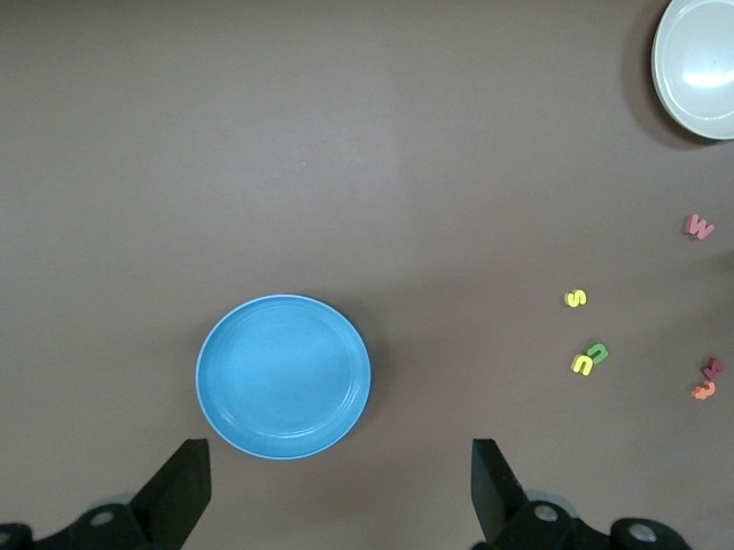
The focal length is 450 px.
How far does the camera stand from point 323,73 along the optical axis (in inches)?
19.53

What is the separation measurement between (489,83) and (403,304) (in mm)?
280

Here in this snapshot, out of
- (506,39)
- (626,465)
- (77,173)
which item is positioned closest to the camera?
(77,173)

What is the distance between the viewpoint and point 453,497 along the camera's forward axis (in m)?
0.584

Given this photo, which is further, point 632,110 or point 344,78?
point 632,110

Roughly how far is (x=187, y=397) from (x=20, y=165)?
0.311 metres

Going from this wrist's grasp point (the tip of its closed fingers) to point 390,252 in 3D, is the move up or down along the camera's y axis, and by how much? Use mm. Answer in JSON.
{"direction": "up", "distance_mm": 95}

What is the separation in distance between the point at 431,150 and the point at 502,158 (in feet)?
0.289

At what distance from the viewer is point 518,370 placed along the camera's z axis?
570 millimetres

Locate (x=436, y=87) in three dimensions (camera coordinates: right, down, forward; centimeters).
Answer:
(7.6, -22.3, 51.2)

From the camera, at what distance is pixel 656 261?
1.883ft

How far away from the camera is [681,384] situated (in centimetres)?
60.3

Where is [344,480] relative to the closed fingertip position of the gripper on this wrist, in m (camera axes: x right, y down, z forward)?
(-0.023, 0.193, 0.399)

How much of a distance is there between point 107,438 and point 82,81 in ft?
1.318

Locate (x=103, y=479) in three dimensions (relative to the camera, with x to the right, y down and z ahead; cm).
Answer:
(-31.9, 23.9, 52.7)

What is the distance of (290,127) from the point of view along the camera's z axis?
0.499 metres

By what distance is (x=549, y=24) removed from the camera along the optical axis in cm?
51.8

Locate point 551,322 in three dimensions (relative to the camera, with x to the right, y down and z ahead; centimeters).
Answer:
(23.1, 5.4, 56.7)

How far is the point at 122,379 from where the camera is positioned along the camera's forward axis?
0.514m

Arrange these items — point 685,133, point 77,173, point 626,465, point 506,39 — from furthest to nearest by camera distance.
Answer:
1. point 626,465
2. point 685,133
3. point 506,39
4. point 77,173

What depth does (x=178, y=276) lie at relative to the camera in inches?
19.95

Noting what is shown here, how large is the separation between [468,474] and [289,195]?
1.390 ft

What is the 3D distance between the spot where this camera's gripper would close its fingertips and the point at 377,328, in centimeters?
37.8

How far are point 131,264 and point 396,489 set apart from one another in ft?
1.398

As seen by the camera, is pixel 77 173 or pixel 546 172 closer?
pixel 77 173

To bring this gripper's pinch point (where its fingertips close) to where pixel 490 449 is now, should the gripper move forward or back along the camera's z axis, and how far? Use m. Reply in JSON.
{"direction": "back", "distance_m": 0.026}
